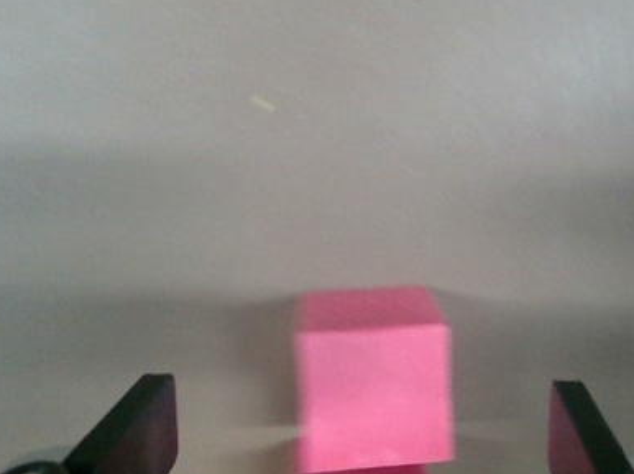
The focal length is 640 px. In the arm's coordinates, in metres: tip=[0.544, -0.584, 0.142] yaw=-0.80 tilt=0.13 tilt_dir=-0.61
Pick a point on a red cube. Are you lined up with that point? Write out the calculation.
Red cube: pixel (372, 376)
Where the gripper would land: (349, 313)
Error right in the image ≈ 0.008 m
Error up in the image ≈ -0.022 m
Image right, in the arm's axes = (cos(yaw), sin(yaw)) = (cos(-0.80), sin(-0.80)) = (0.697, -0.717)
Image up, in the arm's axes = (-sin(yaw), cos(yaw)) = (0.717, 0.697)
Move = error right × image right + error up × image up = 0.008 × (0.697, -0.717) + (-0.022) × (0.717, 0.697) = (-0.010, -0.021) m
New position = tip + move = (0.544, -0.584) + (-0.010, -0.021) = (0.534, -0.605) m
Distance to move = √((-0.010)² + (-0.021)²) = 0.023 m
Lined up (within 0.02 m)? 0.023 ≥ 0.02, so no
